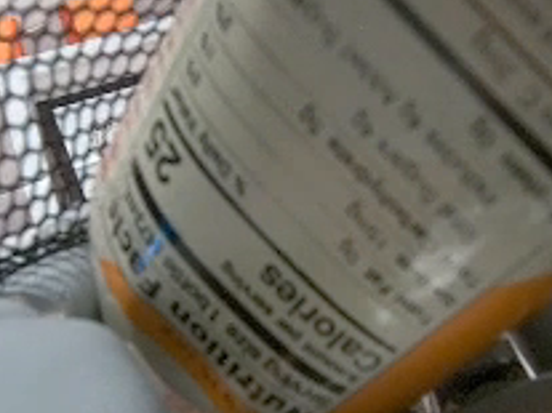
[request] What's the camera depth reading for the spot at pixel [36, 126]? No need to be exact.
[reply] Somewhere near 49 cm.
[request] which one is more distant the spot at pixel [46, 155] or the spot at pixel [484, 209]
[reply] The more distant is the spot at pixel [46, 155].
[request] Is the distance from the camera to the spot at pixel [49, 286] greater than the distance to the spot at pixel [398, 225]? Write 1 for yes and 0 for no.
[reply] 1
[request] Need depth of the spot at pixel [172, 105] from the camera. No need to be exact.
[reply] It's roughly 7 cm from the lens.
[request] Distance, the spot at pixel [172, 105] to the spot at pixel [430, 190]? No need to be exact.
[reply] Best guess: 3 cm.
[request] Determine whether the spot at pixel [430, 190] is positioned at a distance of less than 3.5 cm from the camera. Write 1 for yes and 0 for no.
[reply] 0
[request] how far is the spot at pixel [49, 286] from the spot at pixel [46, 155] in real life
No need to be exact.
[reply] 43 cm or so.
